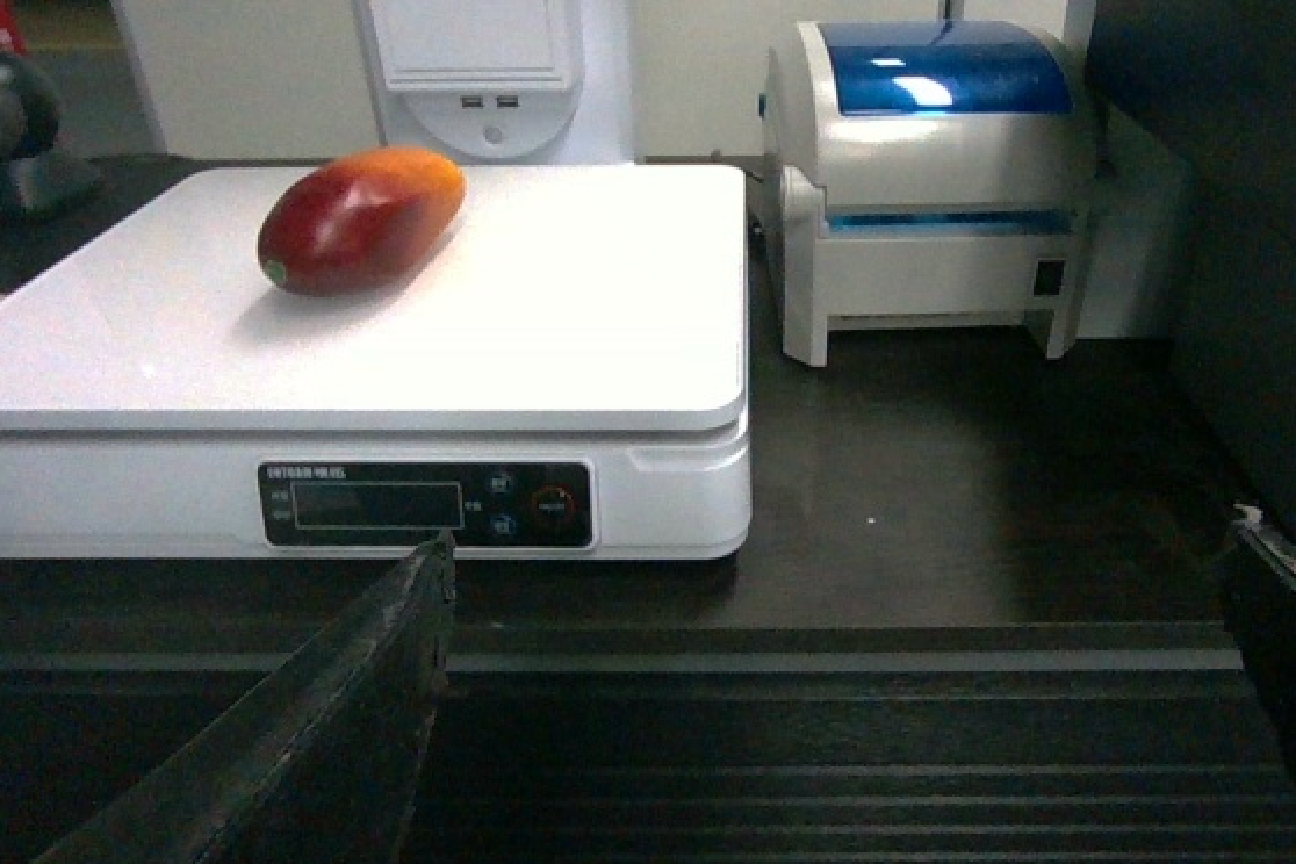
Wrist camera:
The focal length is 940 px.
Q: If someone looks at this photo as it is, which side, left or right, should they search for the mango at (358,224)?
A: Left.
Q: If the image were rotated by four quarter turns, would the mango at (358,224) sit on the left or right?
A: Left.
